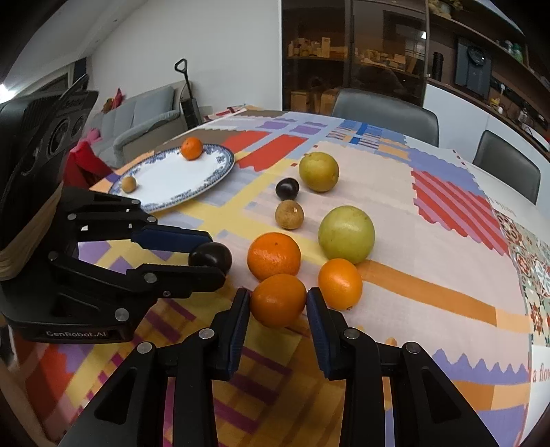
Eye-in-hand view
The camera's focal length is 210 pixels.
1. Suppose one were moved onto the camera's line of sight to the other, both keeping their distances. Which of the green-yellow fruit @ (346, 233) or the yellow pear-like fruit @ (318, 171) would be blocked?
The yellow pear-like fruit.
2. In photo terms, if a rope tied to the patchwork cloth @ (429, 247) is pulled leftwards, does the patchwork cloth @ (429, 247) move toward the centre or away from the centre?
Toward the centre.
